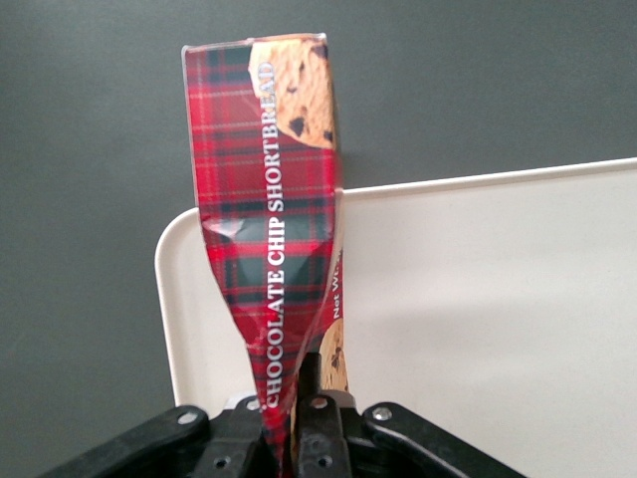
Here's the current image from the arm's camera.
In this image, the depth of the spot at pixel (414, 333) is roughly 24.6 centimetres.
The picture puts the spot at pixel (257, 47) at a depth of 10.4 centimetres.
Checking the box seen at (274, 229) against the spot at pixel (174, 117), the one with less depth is the box seen at (274, 229).
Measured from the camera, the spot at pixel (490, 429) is 25.0 centimetres away.
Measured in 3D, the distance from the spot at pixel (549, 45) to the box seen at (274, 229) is 22.1 centimetres.
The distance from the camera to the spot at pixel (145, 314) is 24.4 centimetres.
